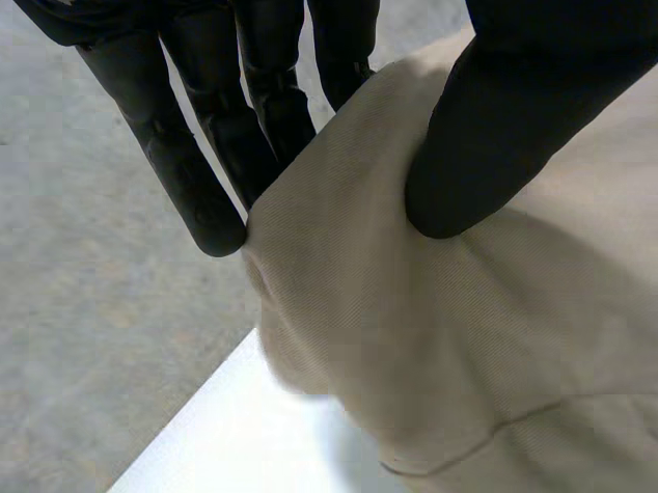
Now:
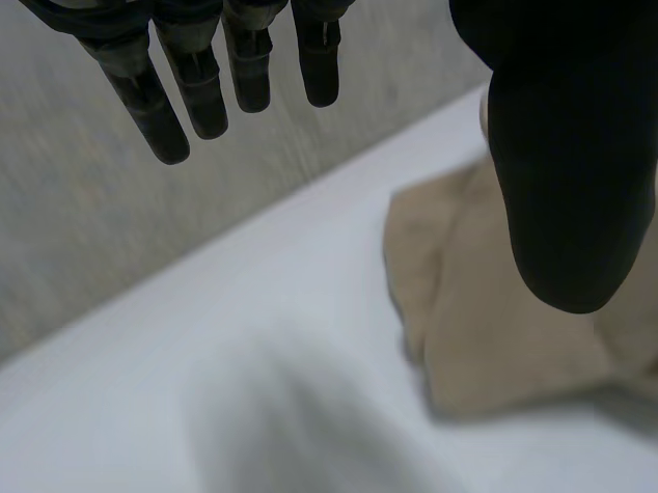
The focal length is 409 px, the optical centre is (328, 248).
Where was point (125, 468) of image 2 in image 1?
out of view
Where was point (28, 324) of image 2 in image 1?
[101, 464]
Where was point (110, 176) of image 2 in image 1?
[139, 289]
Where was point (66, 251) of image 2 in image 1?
[118, 379]
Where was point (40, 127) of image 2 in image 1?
[59, 263]
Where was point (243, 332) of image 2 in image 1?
[320, 440]
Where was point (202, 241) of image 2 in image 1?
[250, 324]
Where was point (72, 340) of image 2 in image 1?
[146, 474]
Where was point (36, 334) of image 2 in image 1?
[112, 472]
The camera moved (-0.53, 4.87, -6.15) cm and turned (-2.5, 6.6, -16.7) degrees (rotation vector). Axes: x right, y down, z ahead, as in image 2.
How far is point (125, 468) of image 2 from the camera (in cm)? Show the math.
In image 1: out of view, so can't triangulate
Depth by eye ≈ 30.9 cm
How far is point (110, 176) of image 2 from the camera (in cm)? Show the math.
In image 1: (139, 289)
Lens distortion: small
Without the rotation = (139, 289) rotated by (2.5, -6.6, 16.7) degrees = (78, 207)
Disparity in x = 78 − 110 = -32 px
Pixels from centre = 78 − 328 = -250 px
Depth = (focal length × move right − pixels from centre × move ahead) ÷ disparity = (409 × (-0.53) − (-250) × (-6.15)) ÷ (-32) = (-216.77 − 1537.5) ÷ (-32) = -1754.27 ÷ (-32) = 54.8 cm
